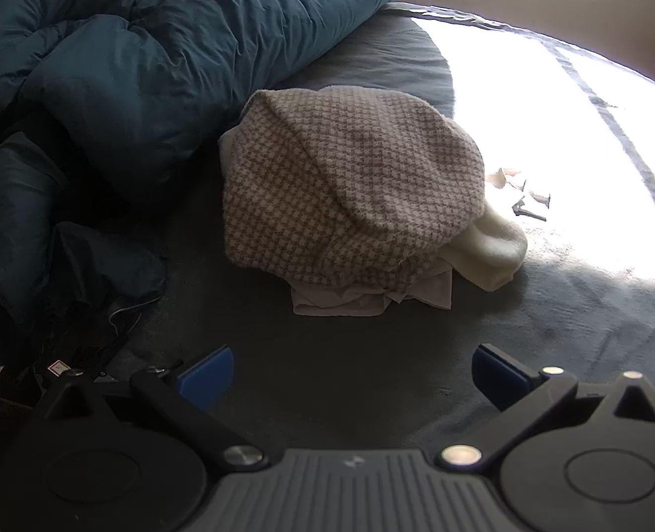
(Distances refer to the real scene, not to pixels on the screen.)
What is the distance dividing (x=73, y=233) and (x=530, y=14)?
198.2 cm

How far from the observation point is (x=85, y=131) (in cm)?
39.4

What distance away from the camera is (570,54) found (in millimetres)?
904

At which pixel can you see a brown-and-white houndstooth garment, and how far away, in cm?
(349,189), 45.8 cm

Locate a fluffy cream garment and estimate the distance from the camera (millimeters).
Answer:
(493,249), 504 millimeters

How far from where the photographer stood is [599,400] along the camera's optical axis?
2.83 inches

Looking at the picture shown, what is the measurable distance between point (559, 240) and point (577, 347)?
0.193 meters

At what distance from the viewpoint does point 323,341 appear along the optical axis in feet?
1.604

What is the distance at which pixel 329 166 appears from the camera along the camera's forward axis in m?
0.466

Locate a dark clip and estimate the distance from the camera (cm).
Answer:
(524, 200), 58.5 cm

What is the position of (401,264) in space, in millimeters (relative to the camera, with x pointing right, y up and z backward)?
(97, 2, -481)

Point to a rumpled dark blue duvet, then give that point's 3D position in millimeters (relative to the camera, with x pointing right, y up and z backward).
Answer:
(125, 85), at (-285, 248, -419)

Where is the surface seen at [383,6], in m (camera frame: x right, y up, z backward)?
(0.171, 0.855, -1.001)

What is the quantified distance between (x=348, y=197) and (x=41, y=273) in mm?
427

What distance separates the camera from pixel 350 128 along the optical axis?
0.486 metres

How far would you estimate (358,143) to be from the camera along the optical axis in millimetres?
479

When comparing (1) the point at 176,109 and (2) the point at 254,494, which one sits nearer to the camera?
(2) the point at 254,494

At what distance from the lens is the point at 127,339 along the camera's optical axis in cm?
50.5

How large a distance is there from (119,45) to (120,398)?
0.590m

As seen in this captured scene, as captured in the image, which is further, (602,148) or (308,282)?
(602,148)

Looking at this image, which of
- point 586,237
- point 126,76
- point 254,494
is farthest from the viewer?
point 586,237
